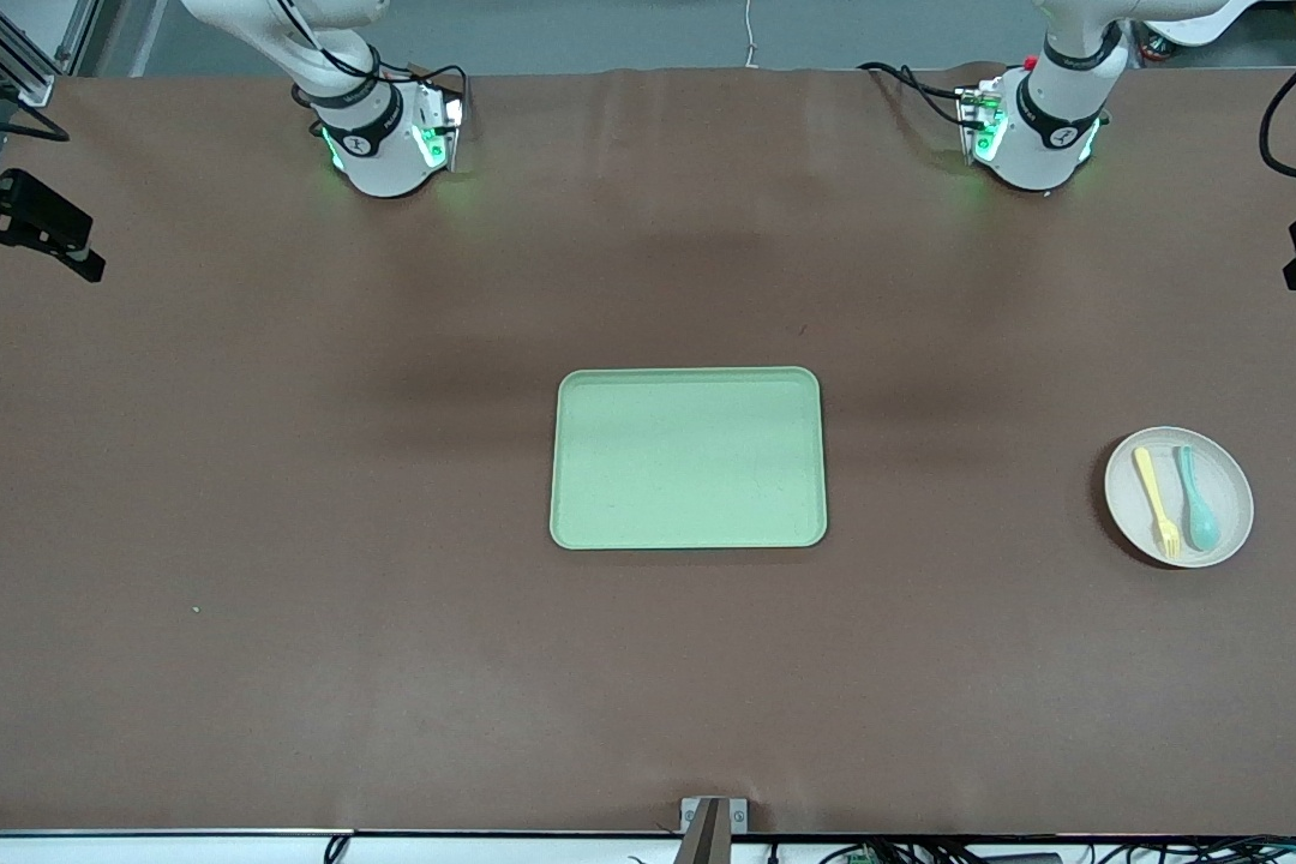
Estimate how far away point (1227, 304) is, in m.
1.208
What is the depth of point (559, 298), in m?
1.235
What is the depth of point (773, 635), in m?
1.045
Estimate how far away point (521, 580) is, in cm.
108.1
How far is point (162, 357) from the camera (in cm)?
120.9
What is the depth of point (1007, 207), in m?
1.279
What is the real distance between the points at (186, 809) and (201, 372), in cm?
61.1
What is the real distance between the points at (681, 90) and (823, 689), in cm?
100.2
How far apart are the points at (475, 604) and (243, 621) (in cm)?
31.3
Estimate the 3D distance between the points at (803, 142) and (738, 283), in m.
0.288
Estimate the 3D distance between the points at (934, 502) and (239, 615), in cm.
96.1
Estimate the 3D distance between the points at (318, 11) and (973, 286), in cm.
97.1
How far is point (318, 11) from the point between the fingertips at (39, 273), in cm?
51.6
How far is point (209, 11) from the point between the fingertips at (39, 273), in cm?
51.9
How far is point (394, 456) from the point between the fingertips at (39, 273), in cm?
54.5
